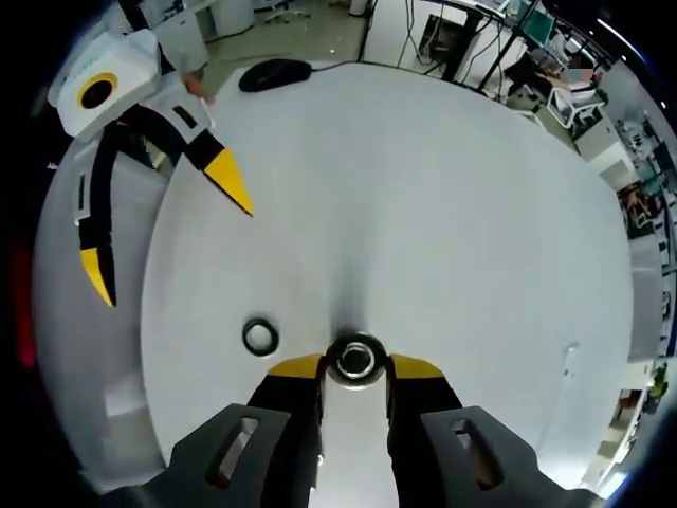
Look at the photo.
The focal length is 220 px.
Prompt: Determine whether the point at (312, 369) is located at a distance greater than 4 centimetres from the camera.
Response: Yes

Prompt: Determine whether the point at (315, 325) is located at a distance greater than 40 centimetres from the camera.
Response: No

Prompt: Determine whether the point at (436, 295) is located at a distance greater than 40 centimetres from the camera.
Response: No

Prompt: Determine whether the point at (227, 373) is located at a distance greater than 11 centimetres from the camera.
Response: Yes

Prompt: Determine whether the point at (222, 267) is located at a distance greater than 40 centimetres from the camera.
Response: No

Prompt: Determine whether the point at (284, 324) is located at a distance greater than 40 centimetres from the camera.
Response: No

